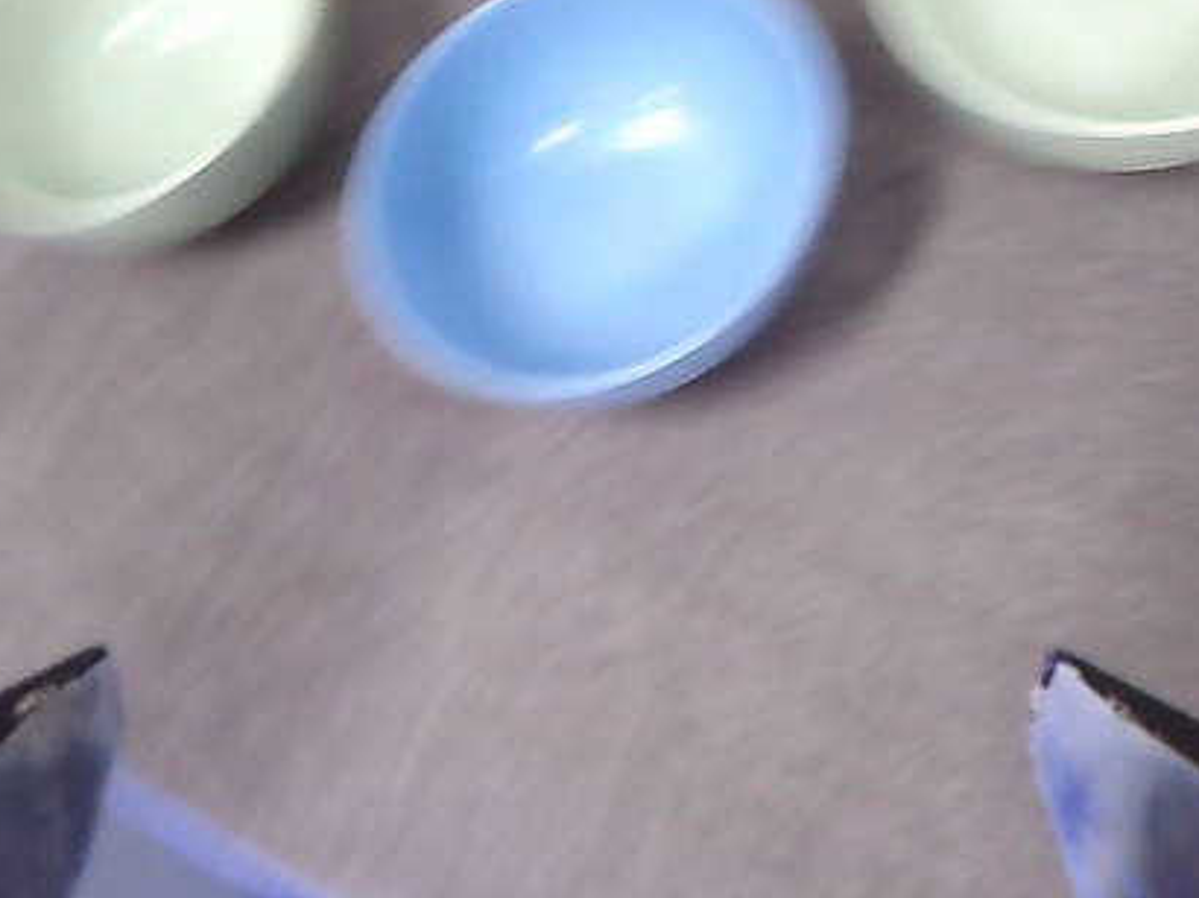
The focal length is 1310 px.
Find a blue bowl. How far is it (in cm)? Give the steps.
Pixel: (592, 191)
Opposite edges: (352, 176), (837, 176)
Apparent size = 837 - 352 = 485 px
True size ≈ 13.9 cm
Distance from the camera = focal length * true size / apparent size = 1310 * 13.9 / 485 = 37.5 cm
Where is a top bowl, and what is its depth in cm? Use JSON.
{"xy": [130, 83], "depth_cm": 48.0}
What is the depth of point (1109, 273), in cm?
36.5
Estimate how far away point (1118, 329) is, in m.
0.359
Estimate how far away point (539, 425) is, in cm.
40.2
